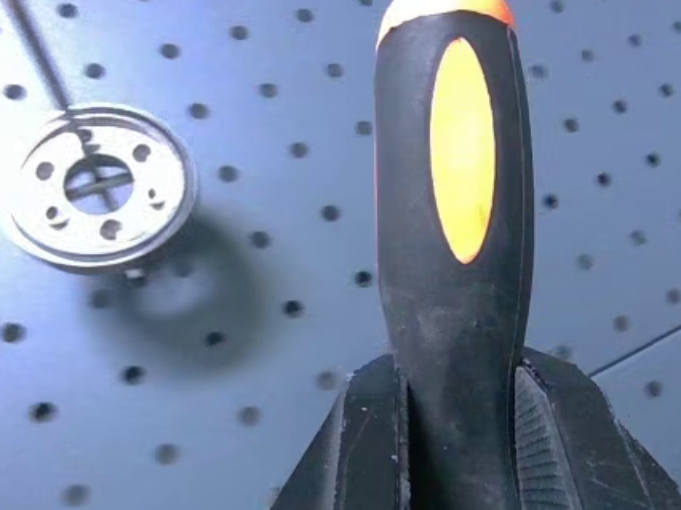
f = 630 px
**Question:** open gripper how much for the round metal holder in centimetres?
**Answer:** roughly 4.7 centimeters

